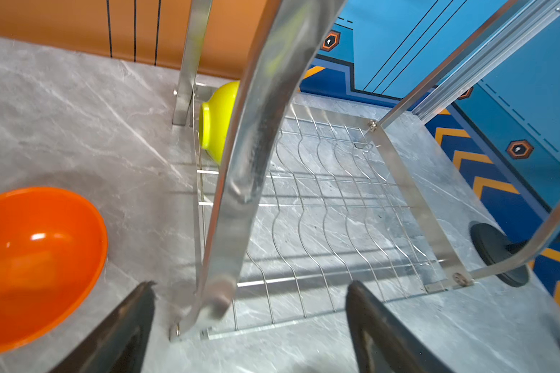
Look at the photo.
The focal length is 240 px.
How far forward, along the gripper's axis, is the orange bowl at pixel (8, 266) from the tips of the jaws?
7.6 cm
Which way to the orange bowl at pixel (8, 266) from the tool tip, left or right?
Left
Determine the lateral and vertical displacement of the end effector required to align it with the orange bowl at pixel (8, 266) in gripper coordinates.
Left 19.9 cm, down 7.6 cm
